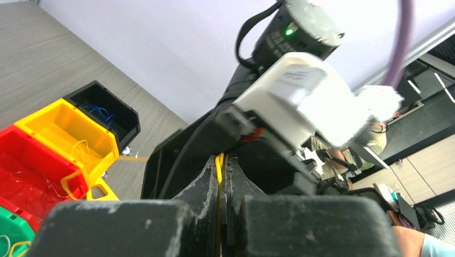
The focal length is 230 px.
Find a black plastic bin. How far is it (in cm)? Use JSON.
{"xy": [92, 98], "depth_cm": 64.2}
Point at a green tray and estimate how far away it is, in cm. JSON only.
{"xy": [14, 227], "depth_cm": 35.1}
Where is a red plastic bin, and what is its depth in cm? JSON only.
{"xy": [34, 168], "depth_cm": 46.3}
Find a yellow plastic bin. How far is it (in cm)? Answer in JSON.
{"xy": [60, 127], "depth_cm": 55.7}
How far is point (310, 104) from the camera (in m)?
0.110
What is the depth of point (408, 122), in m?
3.801
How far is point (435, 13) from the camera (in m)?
0.652
